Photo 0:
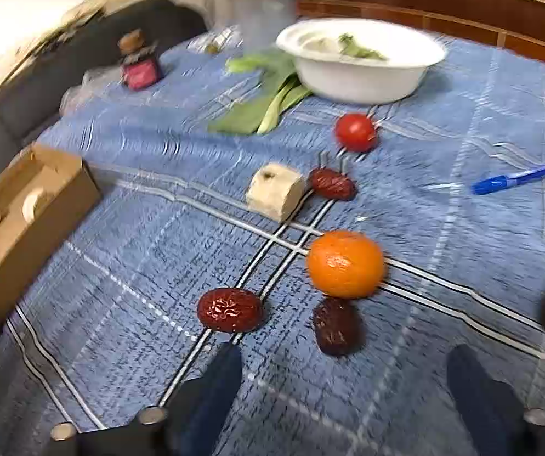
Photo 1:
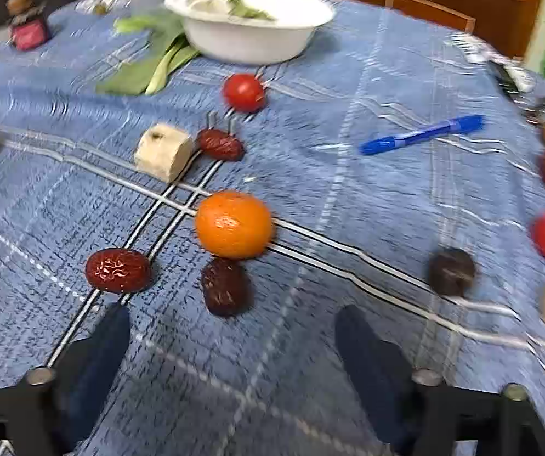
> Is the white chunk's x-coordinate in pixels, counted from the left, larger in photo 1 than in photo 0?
No
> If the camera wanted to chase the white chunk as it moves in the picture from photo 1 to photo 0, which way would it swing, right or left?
Right
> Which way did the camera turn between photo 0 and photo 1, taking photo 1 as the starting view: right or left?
Left
